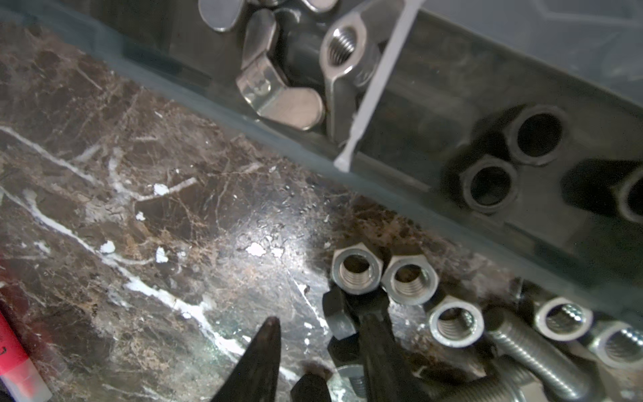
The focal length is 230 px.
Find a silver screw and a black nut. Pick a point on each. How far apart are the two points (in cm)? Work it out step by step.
Silver screw: pixel (514, 337), depth ≈ 10.0 cm
Black nut: pixel (342, 324), depth ≈ 10.5 cm
Difference across the image ≈ 7.5 cm
Depth difference = 10.5 − 10.0 = 0.5 cm
Straight-line distance = √(difference across the image² + depth difference²) = √(7.5² + 0.5²) = 7.5 cm
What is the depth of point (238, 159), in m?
0.119
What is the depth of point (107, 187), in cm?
13.5
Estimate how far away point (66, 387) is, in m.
0.183
